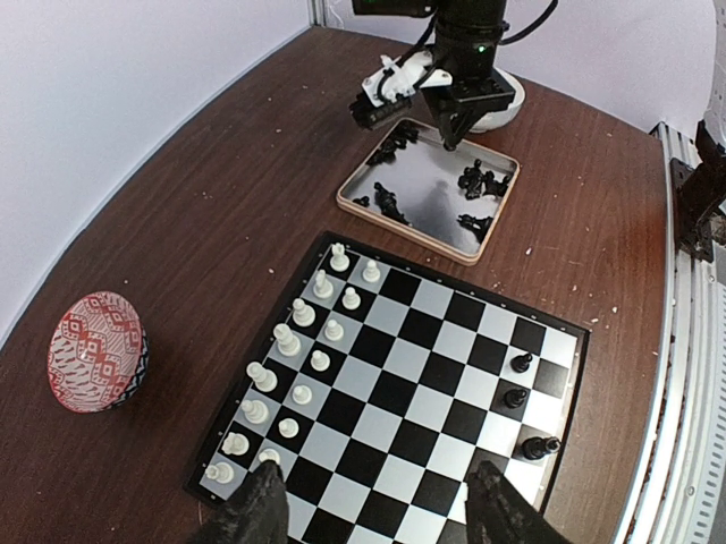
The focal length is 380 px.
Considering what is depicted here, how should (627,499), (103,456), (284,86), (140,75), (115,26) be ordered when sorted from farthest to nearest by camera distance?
(284,86), (140,75), (115,26), (103,456), (627,499)

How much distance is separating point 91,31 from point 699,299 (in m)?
0.828

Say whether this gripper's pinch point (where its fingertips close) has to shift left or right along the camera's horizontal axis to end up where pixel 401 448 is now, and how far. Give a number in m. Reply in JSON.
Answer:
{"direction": "right", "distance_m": 0.021}

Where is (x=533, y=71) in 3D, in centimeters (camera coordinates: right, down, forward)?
(29.9, -39.4, 59.5)

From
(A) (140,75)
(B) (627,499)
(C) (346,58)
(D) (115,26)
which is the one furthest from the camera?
(C) (346,58)

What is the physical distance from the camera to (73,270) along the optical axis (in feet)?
1.263

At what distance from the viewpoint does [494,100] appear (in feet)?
0.991

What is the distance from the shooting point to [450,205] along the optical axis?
1.377 feet

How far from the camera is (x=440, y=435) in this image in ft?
0.941

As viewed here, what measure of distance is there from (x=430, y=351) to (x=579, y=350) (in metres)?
0.144

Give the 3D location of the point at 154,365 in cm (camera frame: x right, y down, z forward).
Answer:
(-21.6, 8.1, 33.0)

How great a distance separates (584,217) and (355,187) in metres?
0.282

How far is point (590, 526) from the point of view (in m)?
0.255

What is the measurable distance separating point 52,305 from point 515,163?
0.607m

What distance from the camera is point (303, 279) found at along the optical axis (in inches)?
14.11

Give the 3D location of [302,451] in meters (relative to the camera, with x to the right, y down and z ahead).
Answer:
(-0.056, 0.134, 0.282)

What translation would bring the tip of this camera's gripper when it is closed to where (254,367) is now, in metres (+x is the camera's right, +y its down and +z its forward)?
(-0.092, 0.012, 0.185)

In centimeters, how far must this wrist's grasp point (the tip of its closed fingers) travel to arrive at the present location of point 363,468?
20.5

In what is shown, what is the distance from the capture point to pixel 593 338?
13.45 inches

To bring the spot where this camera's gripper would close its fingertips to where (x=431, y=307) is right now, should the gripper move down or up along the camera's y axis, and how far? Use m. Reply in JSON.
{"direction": "up", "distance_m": 0.031}

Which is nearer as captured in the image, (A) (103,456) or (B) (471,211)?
(A) (103,456)

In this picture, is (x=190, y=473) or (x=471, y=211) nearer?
(x=190, y=473)

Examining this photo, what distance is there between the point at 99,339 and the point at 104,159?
10.71 inches

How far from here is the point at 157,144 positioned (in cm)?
49.5

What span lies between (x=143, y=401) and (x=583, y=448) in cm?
41.6

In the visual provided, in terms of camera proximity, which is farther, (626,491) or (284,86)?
(284,86)

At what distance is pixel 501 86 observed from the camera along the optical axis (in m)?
0.302
